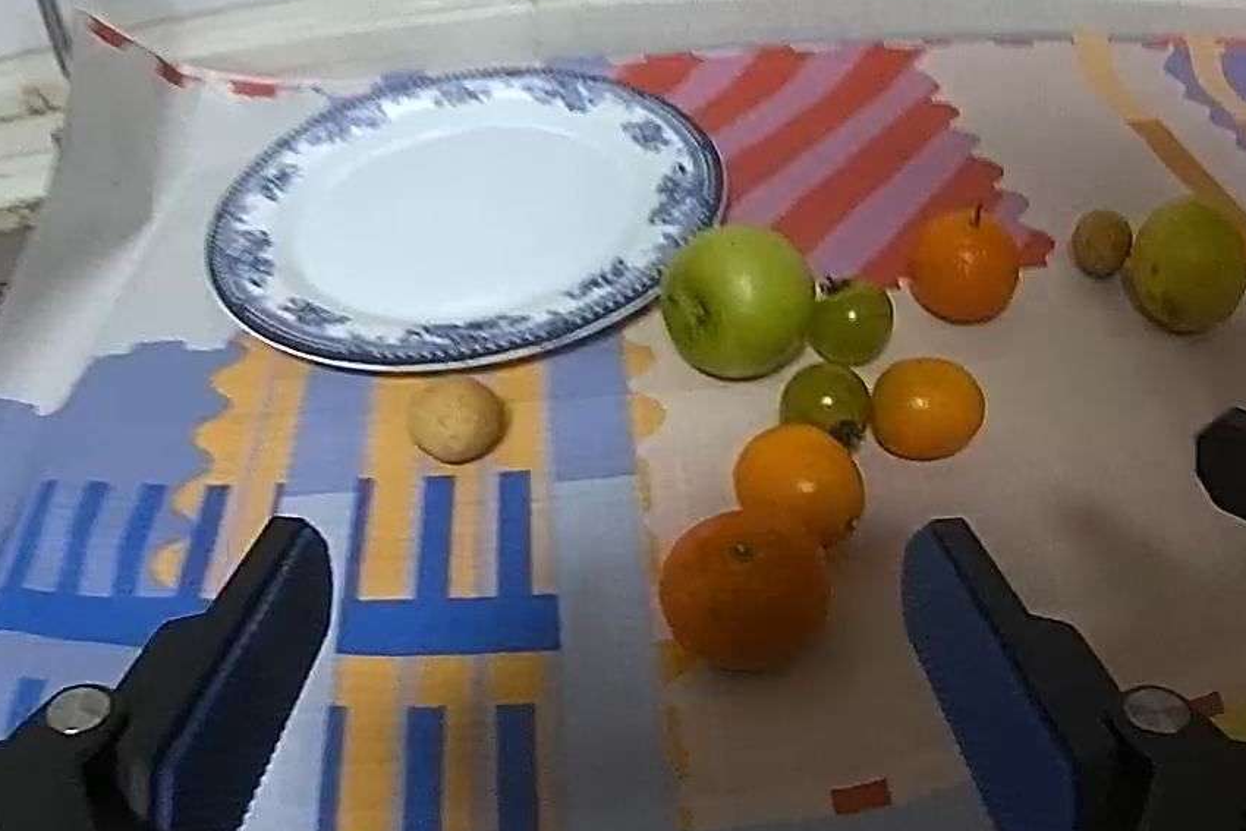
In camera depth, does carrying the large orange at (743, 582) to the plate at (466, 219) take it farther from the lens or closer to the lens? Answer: farther
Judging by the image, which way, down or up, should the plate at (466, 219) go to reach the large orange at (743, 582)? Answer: down
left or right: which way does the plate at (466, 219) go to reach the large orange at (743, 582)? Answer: right
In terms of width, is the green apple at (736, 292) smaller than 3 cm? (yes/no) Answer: no
